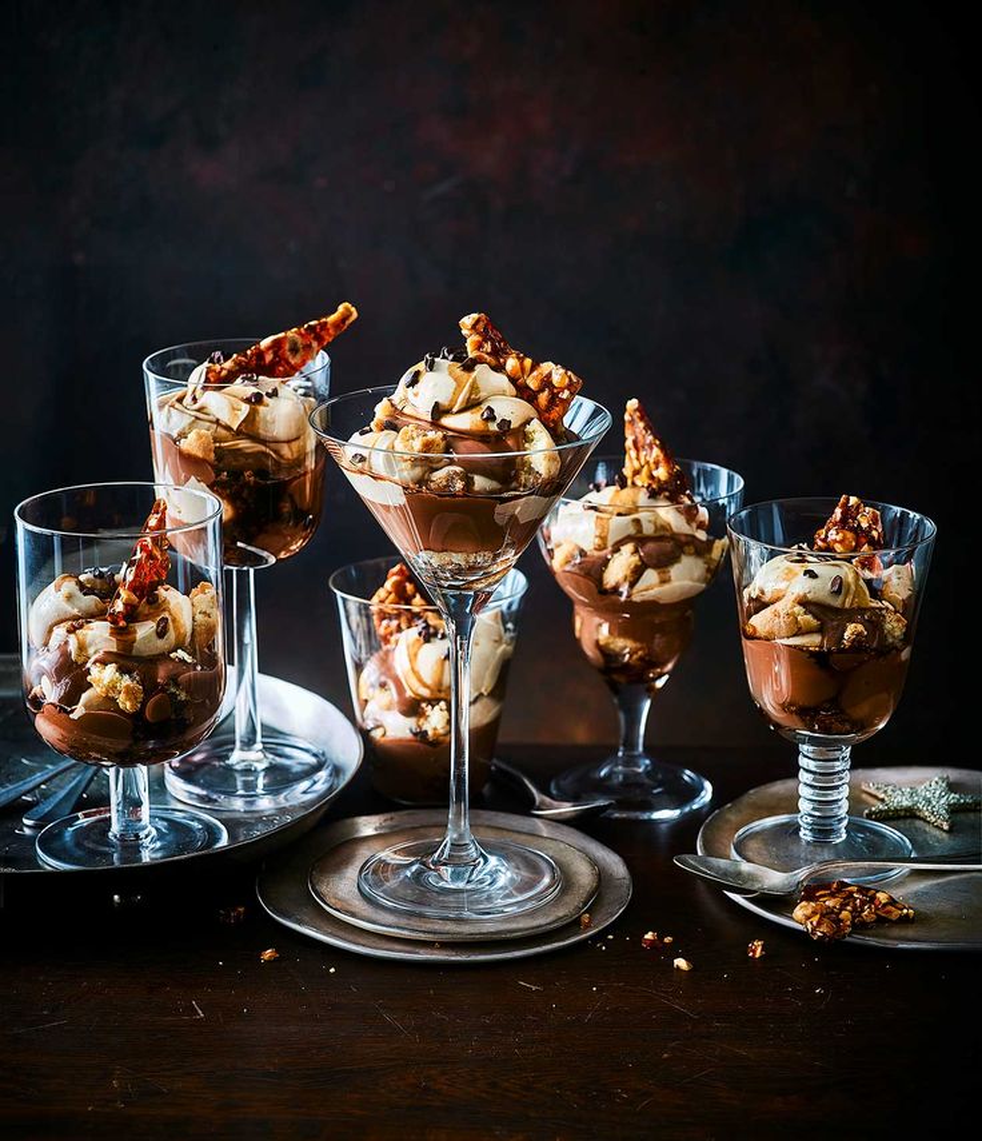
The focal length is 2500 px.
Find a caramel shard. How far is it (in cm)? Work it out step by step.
Location: (284, 348)
Edges: (207, 382), (356, 316)
Size in pixels = √((356 - 207)² + (382 - 316)²) = 163 px
Physical size ≈ 6.6 cm
Depth = focal length × physical size / size in pixels = 2500 × 6.6 / 163 = 101.2 cm
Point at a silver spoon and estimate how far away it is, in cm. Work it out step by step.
Location: (546, 801)
Edges: (491, 772), (598, 814)
Size in pixels = √((598 - 491)² + (814 - 772)²) = 115 px
Physical size ≈ 4.7 cm
Depth = focal length × physical size / size in pixels = 2500 × 4.7 / 115 = 102.2 cm
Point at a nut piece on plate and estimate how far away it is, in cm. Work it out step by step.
Location: (845, 909)
Edges: (791, 913), (911, 908)
Size in pixels = √((911 - 791)² + (913 - 908)²) = 120 px
Physical size ≈ 4.4 cm
Depth = focal length × physical size / size in pixels = 2500 × 4.4 / 120 = 91.7 cm
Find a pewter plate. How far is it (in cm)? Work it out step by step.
Location: (358, 940)
Edges: (256, 892), (630, 892)
Size in pixels = 630 - 256 = 374 px
Physical size ≈ 14.0 cm
Depth = focal length × physical size / size in pixels = 2500 × 14.0 / 374 = 93.6 cm
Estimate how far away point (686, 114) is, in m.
1.365
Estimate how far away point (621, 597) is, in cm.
103.7
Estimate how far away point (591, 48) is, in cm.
135.3
